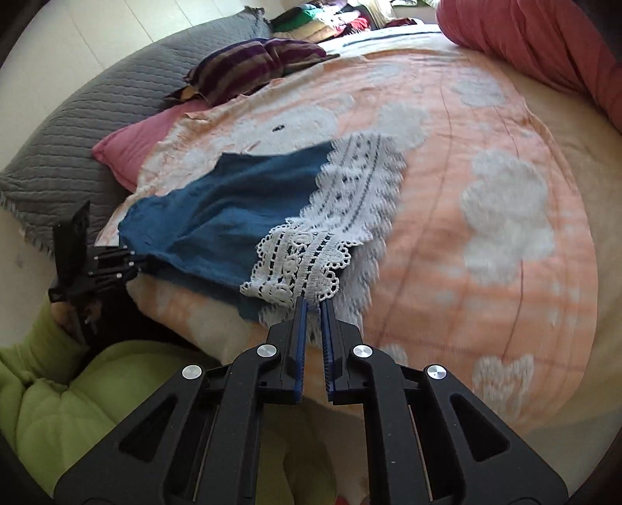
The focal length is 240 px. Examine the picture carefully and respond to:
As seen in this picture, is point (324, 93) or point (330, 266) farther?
point (324, 93)

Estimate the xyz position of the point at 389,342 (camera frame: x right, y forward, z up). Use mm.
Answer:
(48, 133, -58)

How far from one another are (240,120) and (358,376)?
72.2 cm

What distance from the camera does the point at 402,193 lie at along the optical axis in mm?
196

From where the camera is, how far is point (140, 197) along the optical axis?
0.600 meters

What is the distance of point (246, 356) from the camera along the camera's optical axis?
7.5cm

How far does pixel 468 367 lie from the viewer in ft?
0.339

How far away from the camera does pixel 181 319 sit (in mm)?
232

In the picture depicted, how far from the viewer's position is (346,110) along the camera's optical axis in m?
0.378

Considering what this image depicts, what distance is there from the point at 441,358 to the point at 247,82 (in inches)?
38.64

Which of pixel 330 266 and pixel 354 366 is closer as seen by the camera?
pixel 354 366

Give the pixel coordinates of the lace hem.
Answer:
(299,269)

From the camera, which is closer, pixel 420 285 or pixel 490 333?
pixel 490 333

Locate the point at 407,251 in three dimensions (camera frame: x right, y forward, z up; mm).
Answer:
(69, 159, -2)

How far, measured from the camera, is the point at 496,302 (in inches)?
4.42

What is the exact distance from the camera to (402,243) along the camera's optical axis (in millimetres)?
165

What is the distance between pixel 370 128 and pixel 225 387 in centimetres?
34.0

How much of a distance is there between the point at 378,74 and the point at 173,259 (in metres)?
0.575
